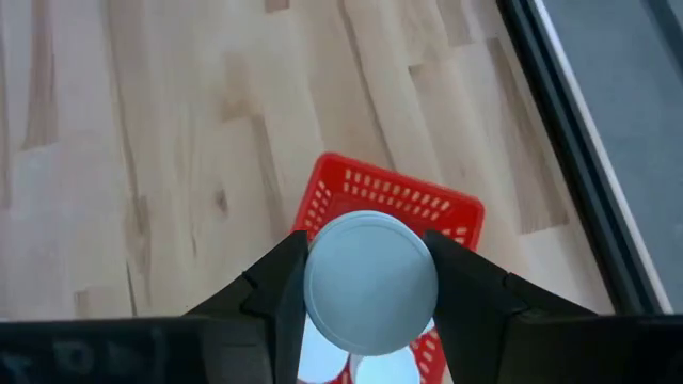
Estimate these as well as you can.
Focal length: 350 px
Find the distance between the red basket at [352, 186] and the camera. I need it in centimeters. 25.9 cm.
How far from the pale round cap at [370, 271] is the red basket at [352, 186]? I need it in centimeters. 17.2 cm.
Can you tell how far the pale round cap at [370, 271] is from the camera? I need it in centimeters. 8.9 cm.
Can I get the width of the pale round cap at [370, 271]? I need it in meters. 0.034 m.
